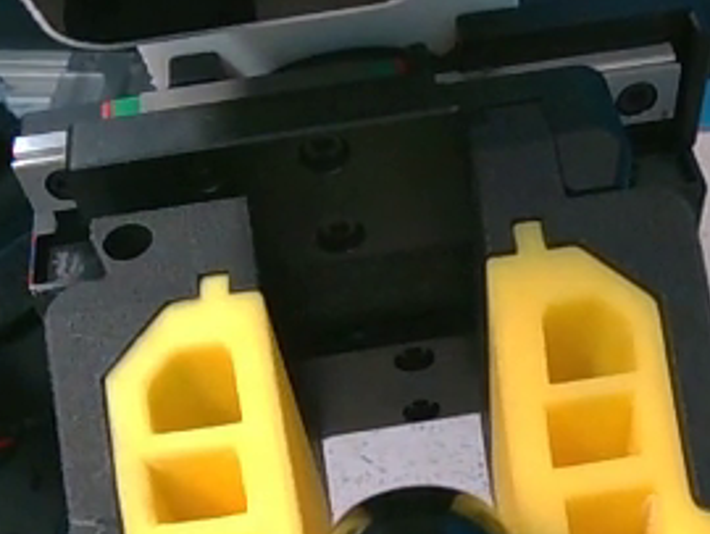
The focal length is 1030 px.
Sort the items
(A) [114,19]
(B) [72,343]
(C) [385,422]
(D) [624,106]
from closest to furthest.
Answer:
(A) [114,19] → (B) [72,343] → (D) [624,106] → (C) [385,422]

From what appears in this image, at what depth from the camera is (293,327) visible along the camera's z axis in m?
0.156

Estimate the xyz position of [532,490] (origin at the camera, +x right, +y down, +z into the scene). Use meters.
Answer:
(0.020, 0.025, 0.112)

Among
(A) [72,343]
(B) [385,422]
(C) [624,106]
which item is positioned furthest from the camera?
(B) [385,422]

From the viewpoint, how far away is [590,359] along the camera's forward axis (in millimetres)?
126

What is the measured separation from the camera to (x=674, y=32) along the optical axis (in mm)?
144

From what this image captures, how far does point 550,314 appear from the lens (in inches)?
4.80

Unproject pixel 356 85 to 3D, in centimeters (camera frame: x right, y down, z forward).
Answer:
(0.0, -2.3, 14.1)

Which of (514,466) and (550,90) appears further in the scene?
(550,90)

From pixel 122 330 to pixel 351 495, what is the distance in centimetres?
36.3

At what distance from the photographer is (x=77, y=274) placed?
0.145 meters

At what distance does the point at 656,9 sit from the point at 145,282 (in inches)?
3.07

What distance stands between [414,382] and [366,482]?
32.8 centimetres

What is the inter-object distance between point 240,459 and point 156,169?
4.1 cm

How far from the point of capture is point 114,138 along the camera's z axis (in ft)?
0.459

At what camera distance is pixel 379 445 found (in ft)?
1.626

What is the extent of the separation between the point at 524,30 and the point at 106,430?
7.7 cm

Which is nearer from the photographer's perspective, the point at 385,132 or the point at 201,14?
the point at 201,14

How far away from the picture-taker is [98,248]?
13.2 cm

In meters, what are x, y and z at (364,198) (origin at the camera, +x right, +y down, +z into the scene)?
(0.001, -0.009, 0.142)

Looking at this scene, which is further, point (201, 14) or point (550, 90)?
point (550, 90)

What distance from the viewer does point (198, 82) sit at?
0.147 metres
